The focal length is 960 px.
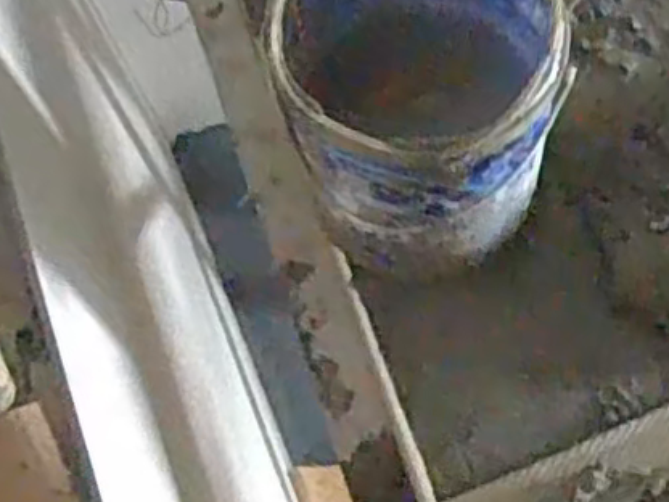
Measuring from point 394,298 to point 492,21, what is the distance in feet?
0.651

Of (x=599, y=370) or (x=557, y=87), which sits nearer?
(x=557, y=87)

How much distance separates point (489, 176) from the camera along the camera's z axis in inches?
21.57

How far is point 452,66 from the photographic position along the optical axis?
2.123ft

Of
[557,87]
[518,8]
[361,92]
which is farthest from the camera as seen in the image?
[361,92]

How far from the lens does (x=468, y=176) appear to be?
1.781ft

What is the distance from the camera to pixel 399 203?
56.9cm

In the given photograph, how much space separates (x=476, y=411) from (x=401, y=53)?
0.811ft

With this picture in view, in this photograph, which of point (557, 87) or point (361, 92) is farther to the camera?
point (361, 92)

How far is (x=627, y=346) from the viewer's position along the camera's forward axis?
0.632 metres

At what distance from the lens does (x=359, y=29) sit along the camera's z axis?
649 millimetres

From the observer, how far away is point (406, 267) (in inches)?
25.95

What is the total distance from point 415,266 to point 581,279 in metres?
0.113

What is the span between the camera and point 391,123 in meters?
0.675

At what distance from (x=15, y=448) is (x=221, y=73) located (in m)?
0.426

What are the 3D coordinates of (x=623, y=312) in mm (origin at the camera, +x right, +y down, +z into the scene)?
(194, 42, 633)

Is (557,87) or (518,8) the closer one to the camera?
(557,87)

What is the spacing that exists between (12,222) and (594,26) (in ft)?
1.489

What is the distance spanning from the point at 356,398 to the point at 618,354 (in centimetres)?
19.7

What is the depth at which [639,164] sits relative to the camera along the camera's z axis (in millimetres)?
671

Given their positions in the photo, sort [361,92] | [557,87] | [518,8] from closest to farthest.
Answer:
1. [557,87]
2. [518,8]
3. [361,92]

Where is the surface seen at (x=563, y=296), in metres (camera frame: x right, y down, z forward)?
(0.156, 0.031, 0.643)

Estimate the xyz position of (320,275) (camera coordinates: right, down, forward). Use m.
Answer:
(-0.009, 0.019, 0.750)
